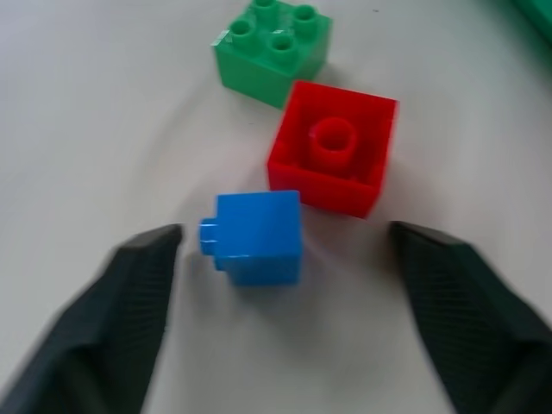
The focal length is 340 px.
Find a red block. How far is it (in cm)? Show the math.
Position in the image: (330, 150)
Edges: (318, 207), (342, 90)
Size in pixels = sqrt((342 - 318)^2 + (207 - 90)^2) = 119 px
Actual size: about 3.5 cm
Distance from the camera = focal length * actual size / size in pixels = 340 * 3.5 / 119 = 10.0 cm
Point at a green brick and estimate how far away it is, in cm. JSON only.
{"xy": [274, 45], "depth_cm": 11.3}
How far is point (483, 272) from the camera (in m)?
0.068
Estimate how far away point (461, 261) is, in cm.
7.1
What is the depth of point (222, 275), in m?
0.104
